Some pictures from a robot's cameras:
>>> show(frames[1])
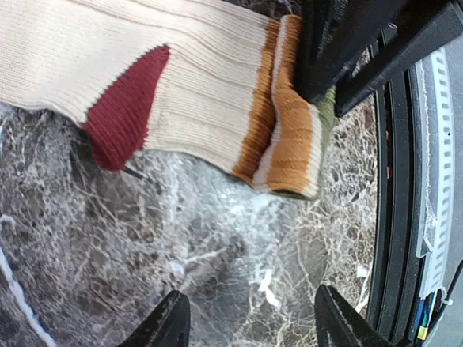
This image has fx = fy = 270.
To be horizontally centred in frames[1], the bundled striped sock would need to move right.
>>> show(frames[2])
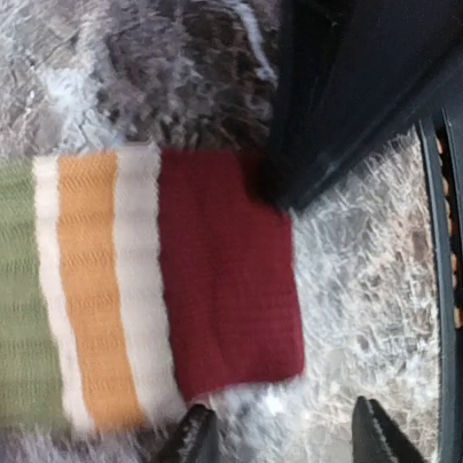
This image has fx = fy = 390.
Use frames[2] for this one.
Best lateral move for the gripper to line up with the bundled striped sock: left.
